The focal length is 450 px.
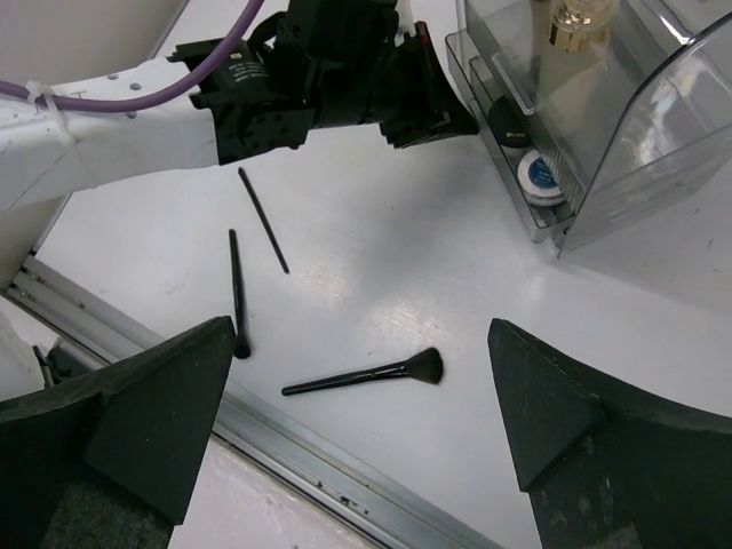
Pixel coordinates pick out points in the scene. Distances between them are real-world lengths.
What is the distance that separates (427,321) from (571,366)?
41.8 centimetres

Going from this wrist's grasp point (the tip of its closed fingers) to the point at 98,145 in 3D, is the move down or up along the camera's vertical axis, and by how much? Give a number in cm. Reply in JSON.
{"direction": "up", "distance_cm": 9.8}

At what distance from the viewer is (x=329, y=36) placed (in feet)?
0.997

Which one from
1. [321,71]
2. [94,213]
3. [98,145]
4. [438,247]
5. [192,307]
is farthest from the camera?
[94,213]

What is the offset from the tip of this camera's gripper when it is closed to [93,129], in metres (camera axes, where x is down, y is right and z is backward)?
(-0.106, -0.167, -0.122)

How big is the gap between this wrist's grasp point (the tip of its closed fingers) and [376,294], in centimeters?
39.0

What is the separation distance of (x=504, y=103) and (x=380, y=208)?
19.5 cm

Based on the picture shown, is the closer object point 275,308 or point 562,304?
point 562,304

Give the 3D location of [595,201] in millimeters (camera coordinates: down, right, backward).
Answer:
(-57, 179, -366)

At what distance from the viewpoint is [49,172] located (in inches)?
10.69

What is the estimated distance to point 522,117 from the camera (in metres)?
0.420

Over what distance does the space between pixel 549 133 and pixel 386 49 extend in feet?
0.490

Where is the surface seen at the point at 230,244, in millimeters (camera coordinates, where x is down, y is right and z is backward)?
(-37, -197, -606)

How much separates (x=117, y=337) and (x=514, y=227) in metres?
0.559

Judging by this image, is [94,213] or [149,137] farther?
[94,213]

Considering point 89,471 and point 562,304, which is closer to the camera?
point 89,471

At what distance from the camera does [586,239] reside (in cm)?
47.2

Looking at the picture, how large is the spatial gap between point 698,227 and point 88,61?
88.0 centimetres

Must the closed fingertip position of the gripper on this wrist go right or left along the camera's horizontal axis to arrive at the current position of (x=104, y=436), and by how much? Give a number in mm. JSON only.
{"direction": "left", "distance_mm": 44}

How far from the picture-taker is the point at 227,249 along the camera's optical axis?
60.7 centimetres

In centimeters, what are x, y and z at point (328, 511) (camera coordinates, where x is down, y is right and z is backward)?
(26.6, -5.2, -49.3)

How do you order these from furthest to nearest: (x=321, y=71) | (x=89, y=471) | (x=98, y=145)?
(x=321, y=71), (x=98, y=145), (x=89, y=471)

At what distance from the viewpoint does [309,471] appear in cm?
51.4

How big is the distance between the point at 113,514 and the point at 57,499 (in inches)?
0.70

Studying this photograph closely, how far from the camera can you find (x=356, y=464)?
1.635 feet

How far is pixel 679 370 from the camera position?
0.442 meters

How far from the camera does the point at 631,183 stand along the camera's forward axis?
35.4cm
